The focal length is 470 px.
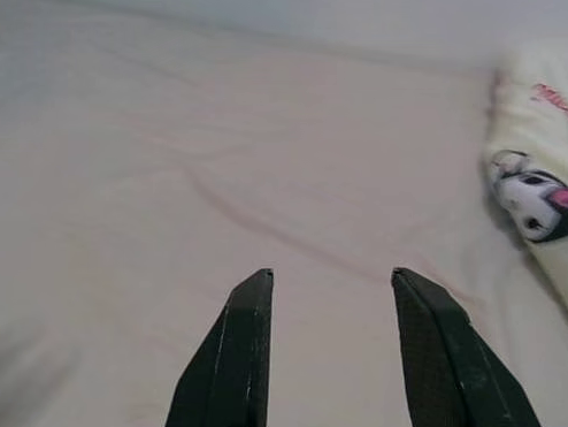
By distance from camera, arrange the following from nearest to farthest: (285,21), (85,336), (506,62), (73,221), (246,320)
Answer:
1. (246,320)
2. (85,336)
3. (73,221)
4. (506,62)
5. (285,21)

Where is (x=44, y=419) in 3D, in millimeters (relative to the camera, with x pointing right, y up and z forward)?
(-187, -161, 361)

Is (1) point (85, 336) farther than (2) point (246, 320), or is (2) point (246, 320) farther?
(1) point (85, 336)

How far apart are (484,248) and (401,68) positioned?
43.8cm

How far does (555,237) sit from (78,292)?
0.459 meters

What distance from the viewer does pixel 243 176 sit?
589mm

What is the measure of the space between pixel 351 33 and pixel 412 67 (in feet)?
0.416

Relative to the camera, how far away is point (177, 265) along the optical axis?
0.480m

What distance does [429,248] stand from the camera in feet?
1.649

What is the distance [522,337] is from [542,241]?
0.325 ft

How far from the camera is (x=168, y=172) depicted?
593mm

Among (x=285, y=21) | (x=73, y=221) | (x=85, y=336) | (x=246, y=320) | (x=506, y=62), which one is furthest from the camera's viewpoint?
(x=285, y=21)

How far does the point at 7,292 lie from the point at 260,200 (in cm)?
27.7

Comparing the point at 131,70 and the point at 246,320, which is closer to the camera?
the point at 246,320

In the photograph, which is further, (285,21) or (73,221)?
(285,21)

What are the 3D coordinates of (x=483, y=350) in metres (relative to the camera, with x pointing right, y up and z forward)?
(0.033, -0.022, 0.076)

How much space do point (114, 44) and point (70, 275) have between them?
55.4 cm

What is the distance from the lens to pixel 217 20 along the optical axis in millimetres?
915

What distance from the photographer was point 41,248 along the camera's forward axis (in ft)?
1.609

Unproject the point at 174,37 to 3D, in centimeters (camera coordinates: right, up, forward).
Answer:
(-20.5, 32.9, 88.5)

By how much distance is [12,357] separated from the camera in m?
0.398

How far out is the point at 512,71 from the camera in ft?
2.205

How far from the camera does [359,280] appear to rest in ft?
1.537
